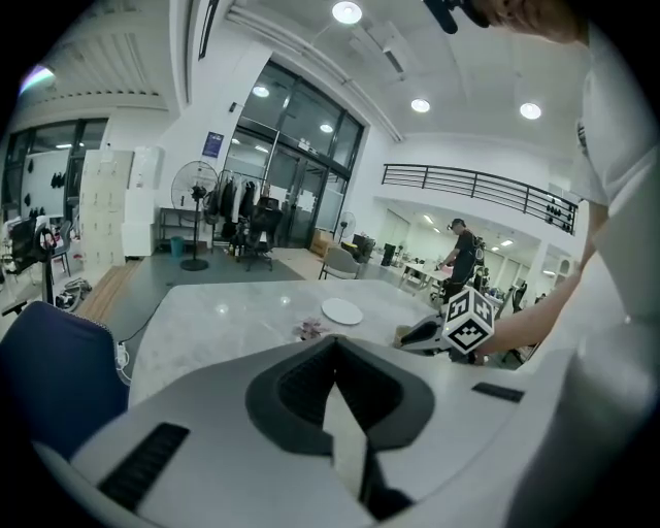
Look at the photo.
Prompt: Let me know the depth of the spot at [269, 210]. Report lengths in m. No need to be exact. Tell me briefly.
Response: The spot at [269, 210] has a depth from the camera of 2.09 m.

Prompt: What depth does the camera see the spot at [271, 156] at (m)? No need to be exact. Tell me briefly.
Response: Seen from the camera, the spot at [271, 156] lies at a depth of 2.88 m.

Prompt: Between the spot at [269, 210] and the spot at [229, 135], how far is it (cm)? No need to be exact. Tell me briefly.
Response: The 3D distance between the spot at [229, 135] and the spot at [269, 210] comes to 183 cm.

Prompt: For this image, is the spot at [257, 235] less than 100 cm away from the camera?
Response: no

